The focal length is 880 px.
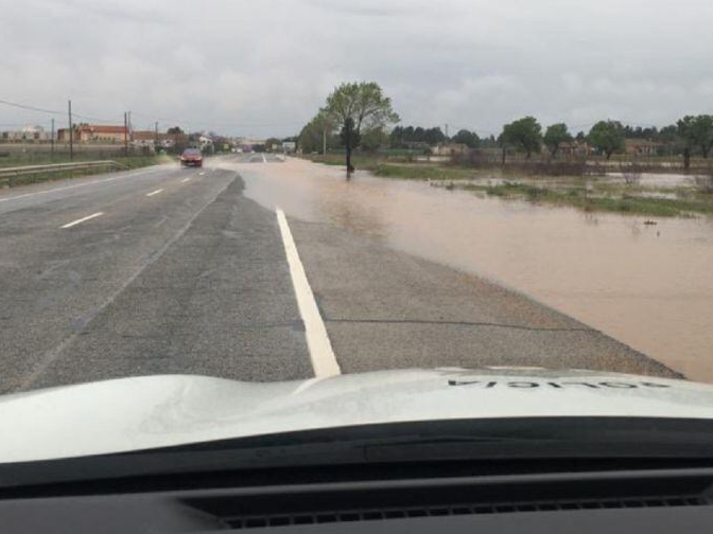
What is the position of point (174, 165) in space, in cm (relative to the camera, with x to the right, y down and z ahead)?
(-1528, -851, 7417)

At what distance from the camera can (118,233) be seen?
15797mm

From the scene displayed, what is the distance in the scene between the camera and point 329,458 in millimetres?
2386

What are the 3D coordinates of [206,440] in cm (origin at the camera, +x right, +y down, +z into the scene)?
(-41, 48, 244)

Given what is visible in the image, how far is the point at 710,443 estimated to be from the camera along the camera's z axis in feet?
8.39

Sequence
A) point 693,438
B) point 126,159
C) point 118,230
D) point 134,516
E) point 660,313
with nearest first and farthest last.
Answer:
point 134,516, point 693,438, point 660,313, point 118,230, point 126,159

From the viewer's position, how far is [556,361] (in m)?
6.76

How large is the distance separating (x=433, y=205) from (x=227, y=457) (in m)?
23.9

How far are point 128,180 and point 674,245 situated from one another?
98.6 feet

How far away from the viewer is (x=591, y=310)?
9.37 metres

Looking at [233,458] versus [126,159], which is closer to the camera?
[233,458]

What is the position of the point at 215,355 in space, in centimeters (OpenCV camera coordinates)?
(-106, 67, 664)

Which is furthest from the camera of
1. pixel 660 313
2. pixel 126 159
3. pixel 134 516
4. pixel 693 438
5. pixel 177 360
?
pixel 126 159

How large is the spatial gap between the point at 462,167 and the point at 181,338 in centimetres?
5344

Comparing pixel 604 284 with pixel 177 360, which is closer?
pixel 177 360

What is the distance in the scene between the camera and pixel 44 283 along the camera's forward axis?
10063 mm

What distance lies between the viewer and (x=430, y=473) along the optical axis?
240cm

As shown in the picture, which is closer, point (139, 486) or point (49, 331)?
point (139, 486)

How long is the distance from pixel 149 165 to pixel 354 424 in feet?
243

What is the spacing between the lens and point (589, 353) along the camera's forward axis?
7.12 metres

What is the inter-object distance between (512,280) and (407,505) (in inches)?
378

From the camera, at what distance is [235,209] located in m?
22.5

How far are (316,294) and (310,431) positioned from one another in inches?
287
